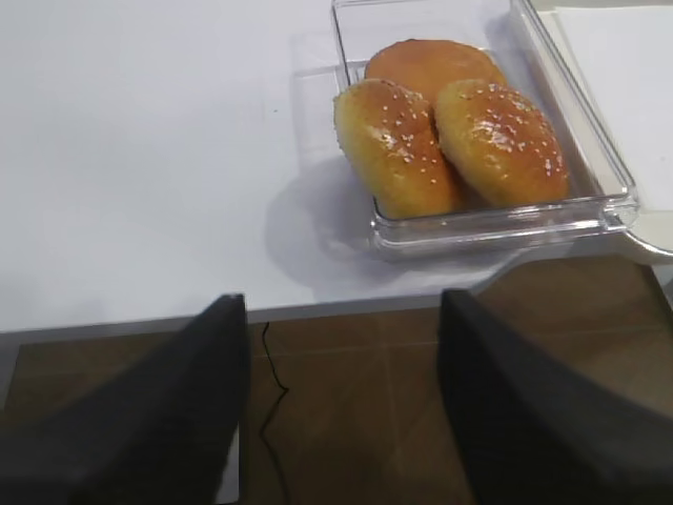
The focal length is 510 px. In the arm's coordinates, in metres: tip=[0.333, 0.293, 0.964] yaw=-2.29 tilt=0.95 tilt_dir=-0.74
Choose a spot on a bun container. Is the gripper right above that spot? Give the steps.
Bun container: at (494, 225)
Where the gripper would land: (329, 456)
Gap right in the image ≈ 0.082 m
Gap up in the image ≈ 0.099 m
Image right, in the arm's axes = (cos(yaw), sin(yaw)) = (cos(-2.29), sin(-2.29)) = (-0.659, -0.752)
Image up, in the arm's axes = (-sin(yaw), cos(yaw)) = (0.752, -0.659)
Move = gap right × image right + gap up × image up = 0.082 × (-0.659, -0.752) + 0.099 × (0.752, -0.659) = (0.020, -0.127) m
New position = tip + move = (0.333, 0.293) + (0.020, -0.127) = (0.353, 0.166) m
Length of the move = √(0.020² + (-0.127)²) = 0.129 m
Lined up (within 0.02 m)? 0.129 ≥ 0.02, so no
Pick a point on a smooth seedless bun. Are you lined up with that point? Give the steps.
Smooth seedless bun: at (432, 65)
Where the gripper would land: (329, 456)
Gap right in the image ≈ 0.064 m
Gap up in the image ≈ 0.224 m
Image right, in the arm's axes = (cos(yaw), sin(yaw)) = (cos(-2.29), sin(-2.29)) = (-0.659, -0.752)
Image up, in the arm's axes = (-sin(yaw), cos(yaw)) = (0.752, -0.659)
Move = gap right × image right + gap up × image up = 0.064 × (-0.659, -0.752) + 0.224 × (0.752, -0.659) = (0.126, -0.196) m
New position = tip + move = (0.333, 0.293) + (0.126, -0.196) = (0.459, 0.097) m
Length of the move = √(0.126² + (-0.196)²) = 0.233 m
Lined up (within 0.02 m)? 0.233 ≥ 0.02, so no
